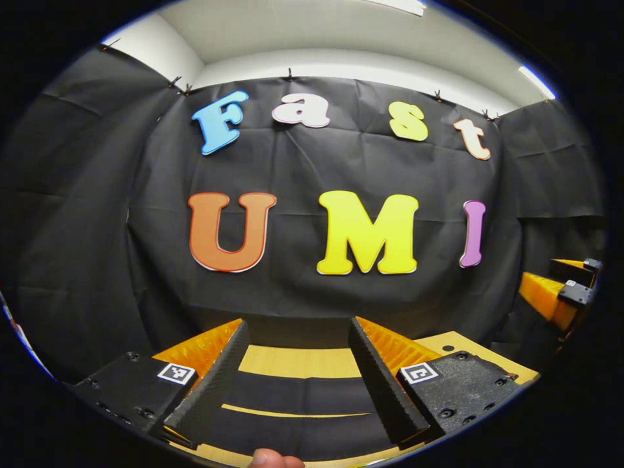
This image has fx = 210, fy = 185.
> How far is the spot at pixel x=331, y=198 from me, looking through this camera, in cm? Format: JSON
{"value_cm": 66.0}
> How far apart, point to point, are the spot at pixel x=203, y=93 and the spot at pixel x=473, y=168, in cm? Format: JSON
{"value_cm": 140.3}
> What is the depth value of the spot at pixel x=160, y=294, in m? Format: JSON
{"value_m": 0.588}
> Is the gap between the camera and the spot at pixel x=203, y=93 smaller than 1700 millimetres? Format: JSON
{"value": true}
